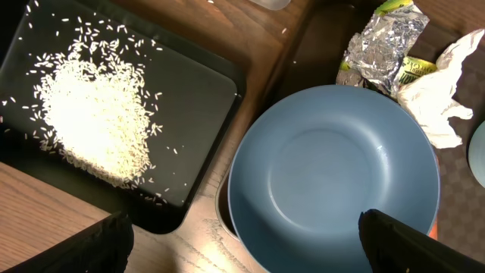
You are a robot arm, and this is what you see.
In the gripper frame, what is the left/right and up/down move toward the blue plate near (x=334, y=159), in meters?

0.101 m right / 0.072 m down.

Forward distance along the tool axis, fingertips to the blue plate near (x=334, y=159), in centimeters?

16.7 cm.

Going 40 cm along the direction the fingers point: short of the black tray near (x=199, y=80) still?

No.

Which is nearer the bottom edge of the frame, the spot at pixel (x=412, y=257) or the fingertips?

The spot at pixel (x=412, y=257).

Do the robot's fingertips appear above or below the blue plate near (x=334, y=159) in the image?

Below.

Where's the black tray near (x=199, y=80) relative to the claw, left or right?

Left.

